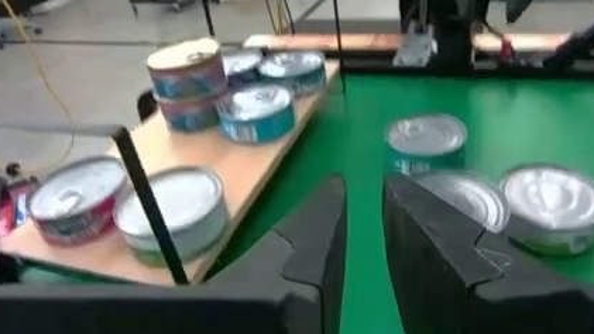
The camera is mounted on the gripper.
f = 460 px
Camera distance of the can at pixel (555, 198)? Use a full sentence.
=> The camera sees the can at pixel (555, 198) at a depth of 37.7 cm.
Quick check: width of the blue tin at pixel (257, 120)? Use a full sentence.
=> The breadth of the blue tin at pixel (257, 120) is about 7.9 cm.
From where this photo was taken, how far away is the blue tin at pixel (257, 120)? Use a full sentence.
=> In this image, the depth of the blue tin at pixel (257, 120) is roughly 46.8 cm.
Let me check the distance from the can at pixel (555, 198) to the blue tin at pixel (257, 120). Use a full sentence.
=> The real-world distance between the can at pixel (555, 198) and the blue tin at pixel (257, 120) is approximately 28.2 cm.
